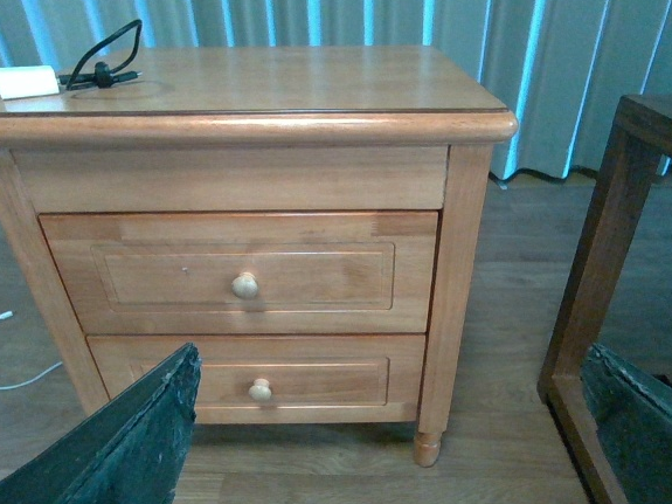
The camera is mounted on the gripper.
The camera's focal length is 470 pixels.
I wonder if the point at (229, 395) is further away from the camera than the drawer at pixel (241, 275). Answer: Yes
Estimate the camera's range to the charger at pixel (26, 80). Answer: 41.9 centimeters
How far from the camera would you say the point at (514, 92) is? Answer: 137.7 centimeters
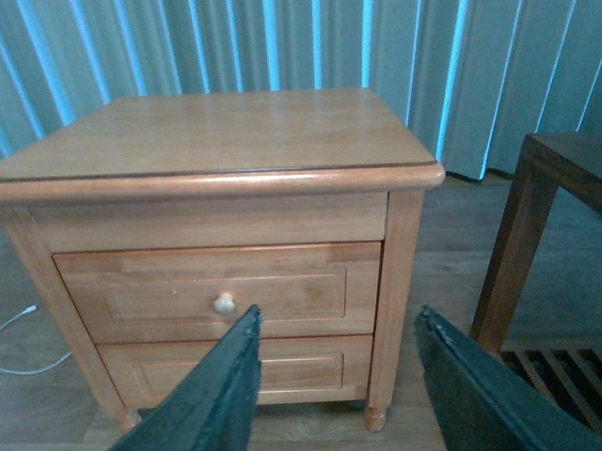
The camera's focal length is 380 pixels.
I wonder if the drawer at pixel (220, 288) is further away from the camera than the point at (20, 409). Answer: No
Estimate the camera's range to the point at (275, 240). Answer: 42.1 centimeters
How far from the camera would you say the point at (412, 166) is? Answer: 37.9 centimeters
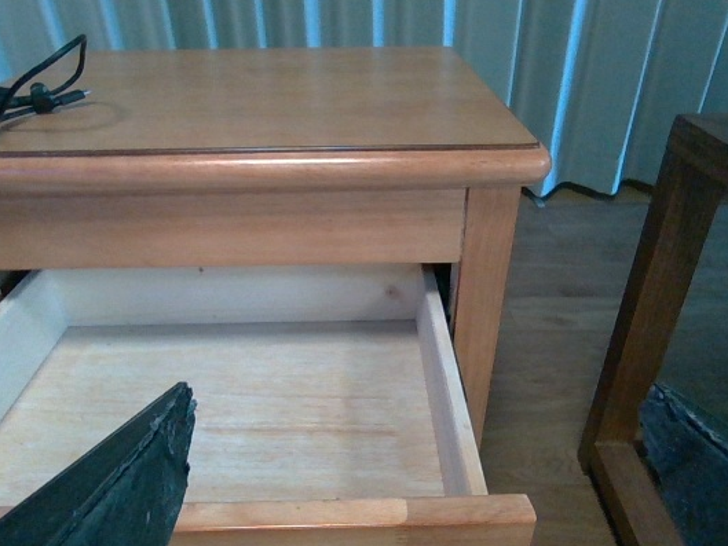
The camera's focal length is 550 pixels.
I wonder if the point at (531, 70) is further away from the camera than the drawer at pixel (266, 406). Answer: Yes
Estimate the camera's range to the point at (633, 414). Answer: 71.4 centimeters
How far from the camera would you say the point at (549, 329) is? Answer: 108.1 centimeters
